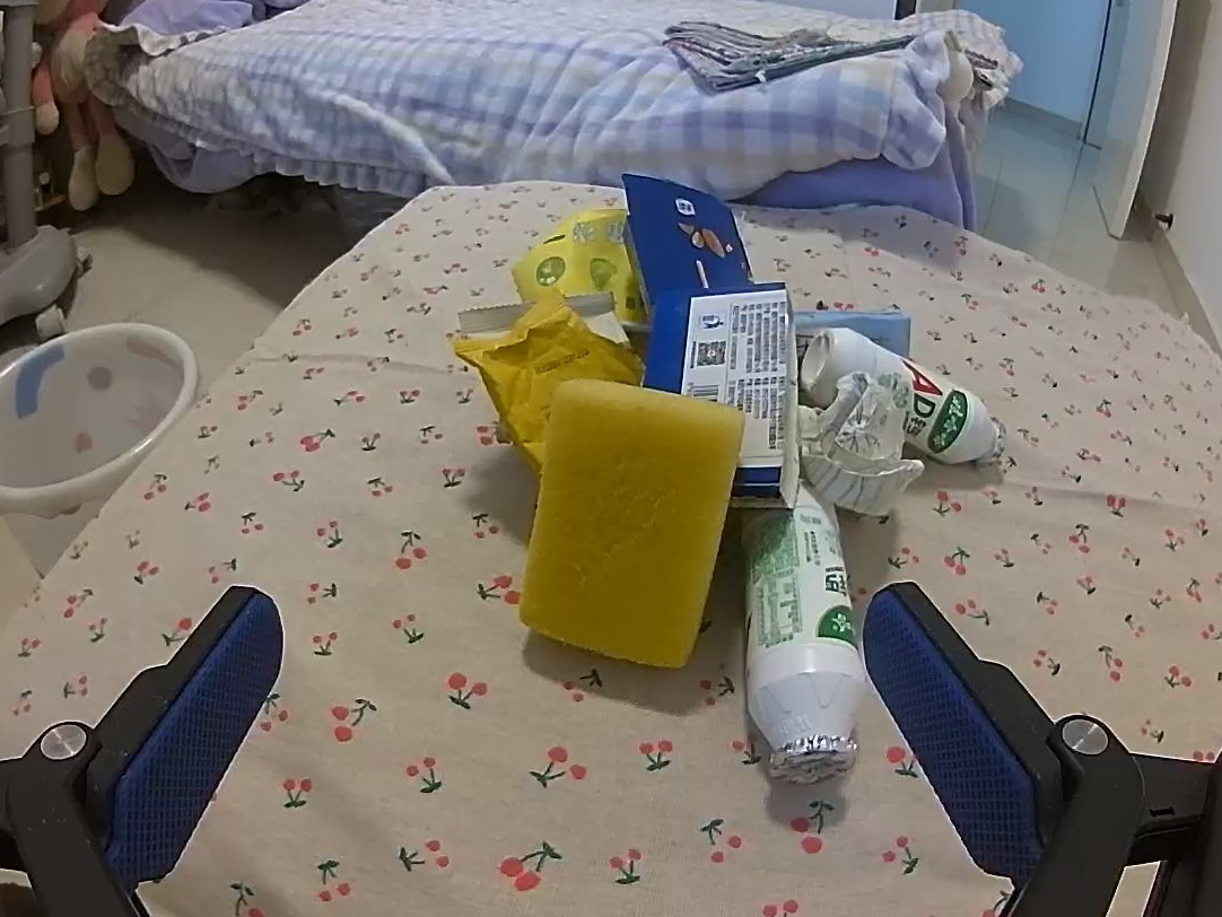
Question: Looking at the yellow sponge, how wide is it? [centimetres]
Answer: 5.9 centimetres

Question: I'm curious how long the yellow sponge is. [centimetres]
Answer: 8.7 centimetres

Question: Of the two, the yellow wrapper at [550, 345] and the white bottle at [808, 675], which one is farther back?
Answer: the yellow wrapper

